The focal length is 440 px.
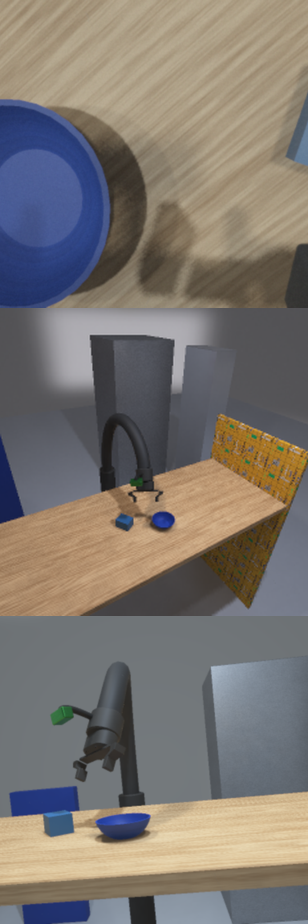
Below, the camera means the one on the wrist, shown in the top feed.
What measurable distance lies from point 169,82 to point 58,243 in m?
0.105

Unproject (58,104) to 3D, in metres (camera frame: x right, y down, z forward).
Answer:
(-0.052, -0.027, 0.240)

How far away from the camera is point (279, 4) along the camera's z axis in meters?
0.215

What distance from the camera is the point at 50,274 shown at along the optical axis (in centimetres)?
22.7

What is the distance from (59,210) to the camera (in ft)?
0.782

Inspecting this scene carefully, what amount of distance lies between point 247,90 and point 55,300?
13.7 cm

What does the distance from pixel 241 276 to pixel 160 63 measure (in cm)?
11.7

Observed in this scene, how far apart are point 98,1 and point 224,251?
14.6cm

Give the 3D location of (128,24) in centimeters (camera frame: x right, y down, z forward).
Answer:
(-1.3, -6.8, 23.1)

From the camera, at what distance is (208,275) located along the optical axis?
0.227 m

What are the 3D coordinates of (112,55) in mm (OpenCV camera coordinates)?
(-22, -52, 233)

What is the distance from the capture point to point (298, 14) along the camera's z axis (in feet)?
0.699

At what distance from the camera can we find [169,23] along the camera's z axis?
226 mm

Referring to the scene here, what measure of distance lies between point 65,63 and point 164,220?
0.100m

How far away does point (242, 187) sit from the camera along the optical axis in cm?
22.2

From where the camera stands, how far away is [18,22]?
243mm

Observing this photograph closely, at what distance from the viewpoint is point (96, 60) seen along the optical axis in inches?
9.25
